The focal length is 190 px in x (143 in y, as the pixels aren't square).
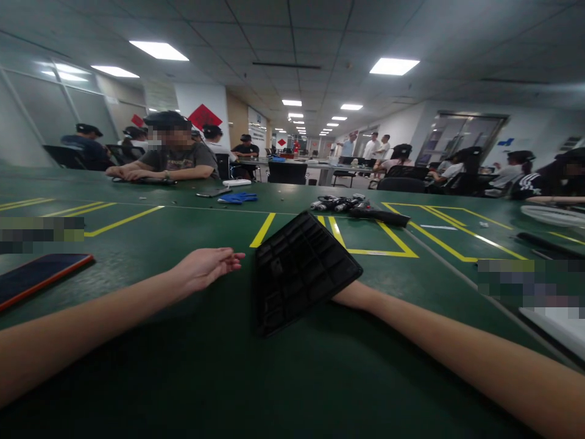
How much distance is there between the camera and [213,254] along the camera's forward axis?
0.314 metres

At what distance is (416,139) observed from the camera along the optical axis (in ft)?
20.386

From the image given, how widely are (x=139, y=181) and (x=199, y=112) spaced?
226.80 inches

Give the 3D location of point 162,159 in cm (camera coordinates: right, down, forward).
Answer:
(-89.7, -54.7, 133.1)

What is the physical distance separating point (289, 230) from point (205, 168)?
3.753 feet

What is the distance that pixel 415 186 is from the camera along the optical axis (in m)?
1.616

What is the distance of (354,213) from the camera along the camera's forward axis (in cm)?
67.3

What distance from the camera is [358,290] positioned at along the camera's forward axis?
272mm

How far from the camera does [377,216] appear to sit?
66.4cm

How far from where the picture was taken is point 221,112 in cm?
513.5

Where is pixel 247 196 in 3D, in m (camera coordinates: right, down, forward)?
(-0.195, -0.135, 0.842)

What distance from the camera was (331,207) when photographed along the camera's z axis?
28.99 inches

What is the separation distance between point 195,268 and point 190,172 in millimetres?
1121

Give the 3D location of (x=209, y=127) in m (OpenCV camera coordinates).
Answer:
(-1.005, -1.488, 2.333)

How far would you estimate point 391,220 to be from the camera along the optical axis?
0.642 m
